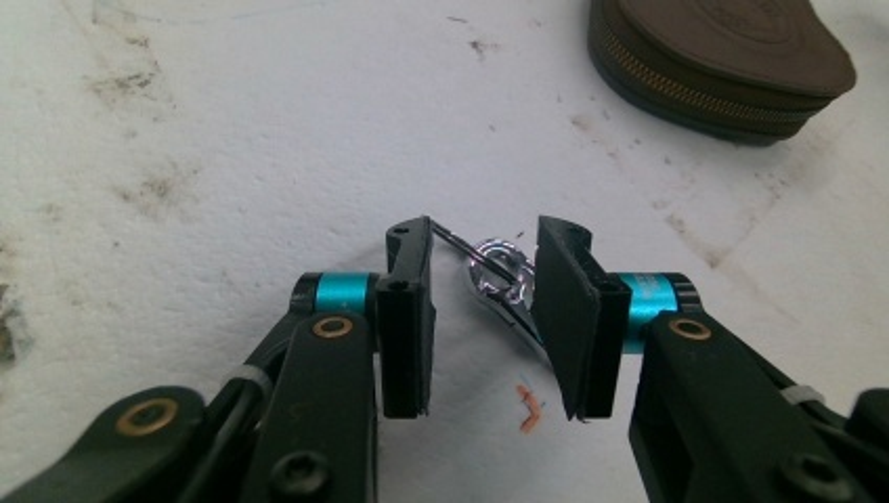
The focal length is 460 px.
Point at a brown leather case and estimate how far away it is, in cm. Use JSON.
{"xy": [732, 68], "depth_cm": 17.1}
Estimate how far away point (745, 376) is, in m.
0.060
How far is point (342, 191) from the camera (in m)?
0.130
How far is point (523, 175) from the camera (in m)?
0.155
